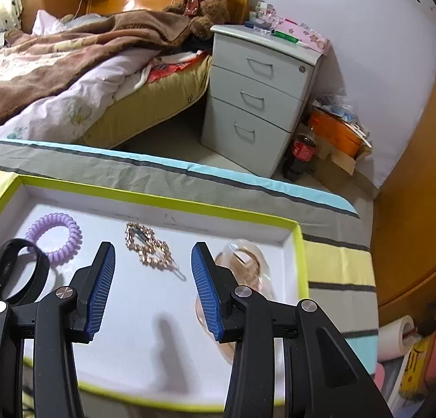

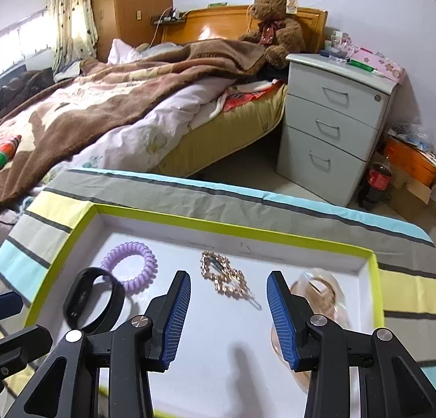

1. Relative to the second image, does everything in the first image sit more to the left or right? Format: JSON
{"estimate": "left"}
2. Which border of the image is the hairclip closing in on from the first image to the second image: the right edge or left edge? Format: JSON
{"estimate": "right edge"}
